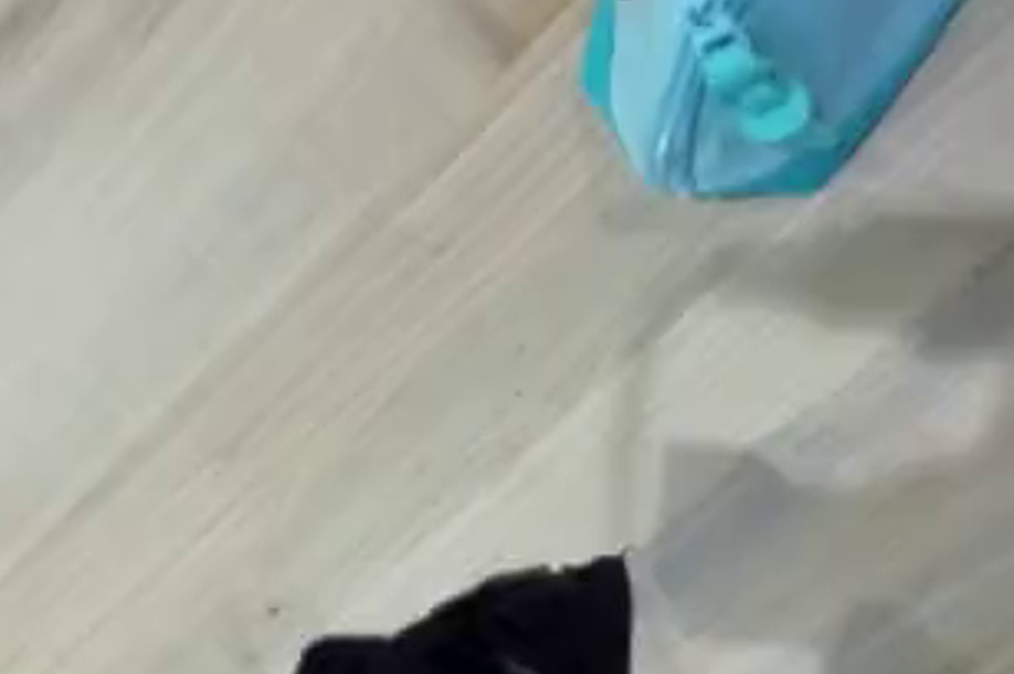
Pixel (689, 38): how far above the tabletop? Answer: 0.090 meters
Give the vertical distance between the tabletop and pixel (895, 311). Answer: 0.000 meters
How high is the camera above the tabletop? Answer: 0.358 meters
